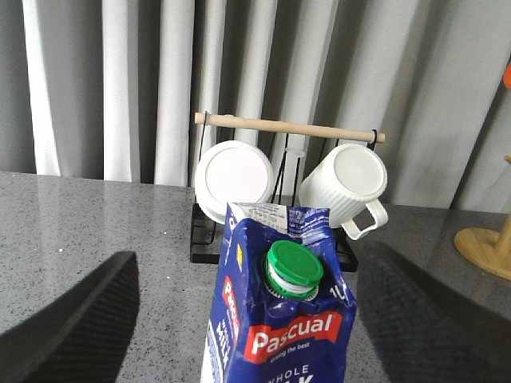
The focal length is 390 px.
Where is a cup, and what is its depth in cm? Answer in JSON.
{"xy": [346, 183], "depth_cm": 44.9}
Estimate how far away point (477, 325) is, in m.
0.070
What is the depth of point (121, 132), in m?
0.644
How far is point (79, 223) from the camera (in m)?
0.544
